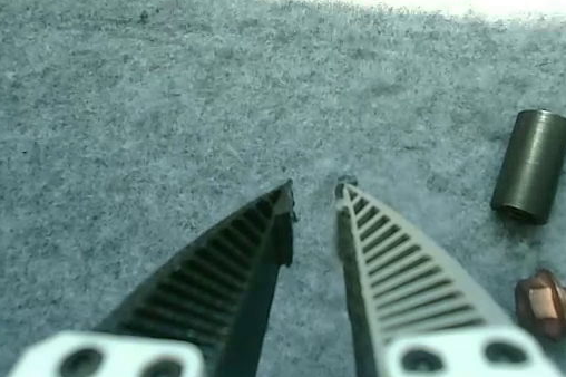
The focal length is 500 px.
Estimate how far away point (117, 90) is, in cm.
20.3
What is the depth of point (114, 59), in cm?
20.8
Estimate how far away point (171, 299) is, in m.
0.091
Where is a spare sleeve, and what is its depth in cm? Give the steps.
Pixel: (533, 165)
Opposite edges: (517, 219), (548, 111)
Apparent size = sqrt((548 - 517)^2 + (219 - 111)^2) = 112 px
Actual size: about 3.7 cm
Distance = focal length * actual size / apparent size = 500 * 3.7 / 112 = 16.5 cm
